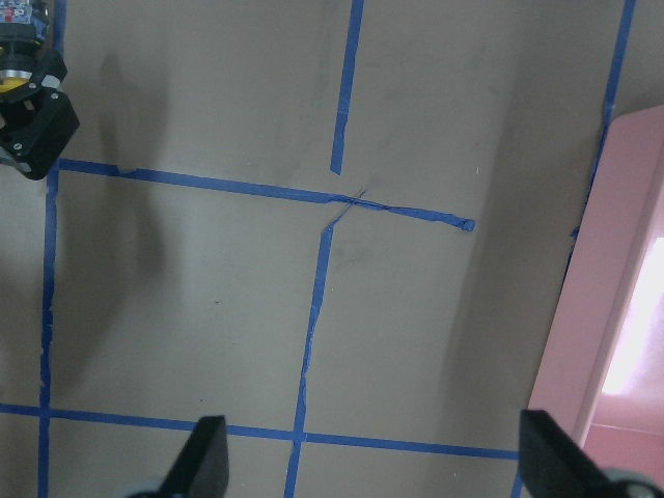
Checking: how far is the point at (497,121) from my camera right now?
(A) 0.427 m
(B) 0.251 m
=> (A) 0.427 m
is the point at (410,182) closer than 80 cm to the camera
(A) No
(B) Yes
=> (B) Yes
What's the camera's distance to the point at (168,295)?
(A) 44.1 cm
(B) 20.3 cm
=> (A) 44.1 cm
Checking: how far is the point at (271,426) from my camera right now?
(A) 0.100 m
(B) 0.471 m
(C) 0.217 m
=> (B) 0.471 m
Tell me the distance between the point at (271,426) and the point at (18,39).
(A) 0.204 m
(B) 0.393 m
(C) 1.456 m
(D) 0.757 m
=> (B) 0.393 m
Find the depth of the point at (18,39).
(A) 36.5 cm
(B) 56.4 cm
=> (A) 36.5 cm
